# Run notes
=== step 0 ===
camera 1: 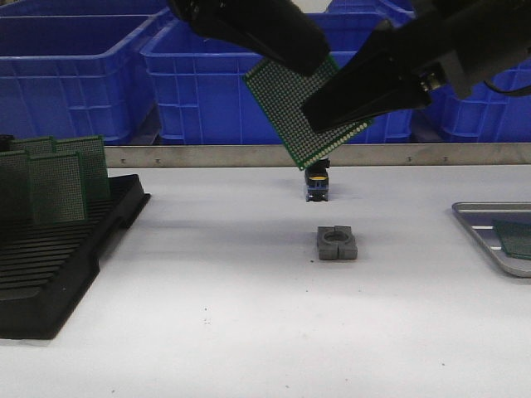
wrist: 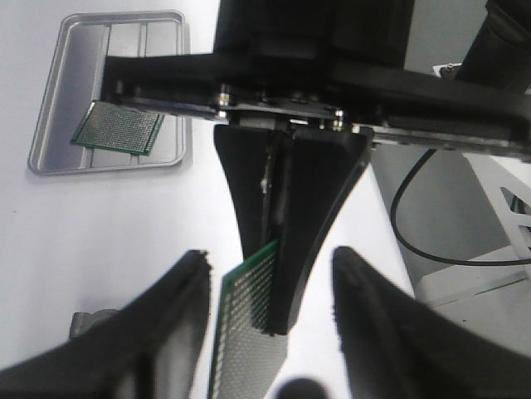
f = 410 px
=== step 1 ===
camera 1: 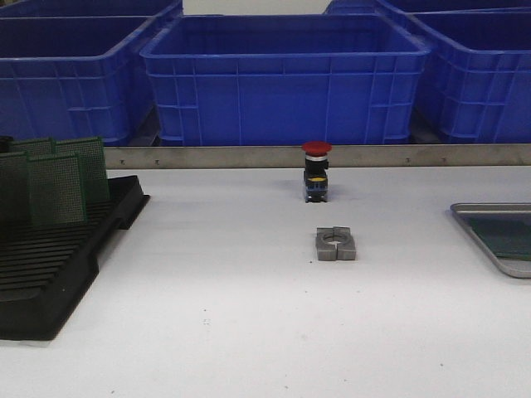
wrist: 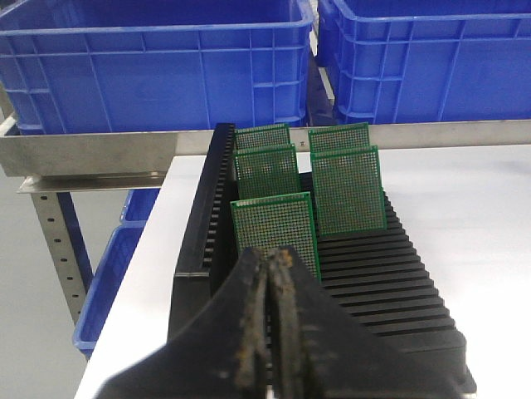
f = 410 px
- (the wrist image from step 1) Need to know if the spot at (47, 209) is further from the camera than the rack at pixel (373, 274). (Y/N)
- Y.
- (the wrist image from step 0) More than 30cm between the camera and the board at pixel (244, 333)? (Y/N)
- N.
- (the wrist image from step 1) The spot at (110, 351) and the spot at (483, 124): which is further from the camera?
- The spot at (483, 124).
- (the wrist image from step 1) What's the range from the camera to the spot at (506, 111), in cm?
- 58.5cm.
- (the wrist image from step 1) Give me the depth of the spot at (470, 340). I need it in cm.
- 29.8cm.
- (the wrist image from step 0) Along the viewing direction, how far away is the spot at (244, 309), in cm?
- 11.7cm.
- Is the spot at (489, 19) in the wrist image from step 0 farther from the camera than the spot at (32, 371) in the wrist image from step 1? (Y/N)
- N.
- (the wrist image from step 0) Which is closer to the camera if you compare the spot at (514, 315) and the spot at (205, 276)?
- The spot at (205, 276).
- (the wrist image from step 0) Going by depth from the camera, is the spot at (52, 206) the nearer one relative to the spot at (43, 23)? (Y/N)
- Y.
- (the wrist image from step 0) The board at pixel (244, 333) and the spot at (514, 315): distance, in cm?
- 62.0cm.
